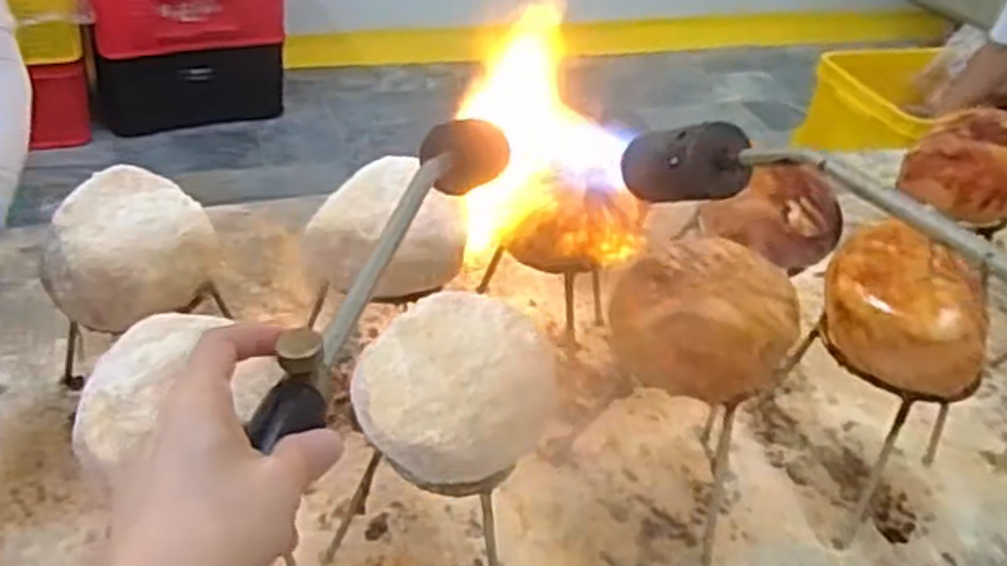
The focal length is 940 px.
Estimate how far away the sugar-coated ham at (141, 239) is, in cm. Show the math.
Edges: (42, 246), (220, 246)
Actual size ≈ 13.8 cm
Size in pixels = 220 - 42 = 178 px
Distance = focal length * actual size / size in pixels = 940 * 13.8 / 178 = 72.9 cm
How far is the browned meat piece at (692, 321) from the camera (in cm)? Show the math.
Edges: (607, 321), (800, 321)
Actual size ≈ 14.1 cm
Size in pixels = 800 - 607 = 193 px
Distance = focal length * actual size / size in pixels = 940 * 14.1 / 193 = 68.7 cm
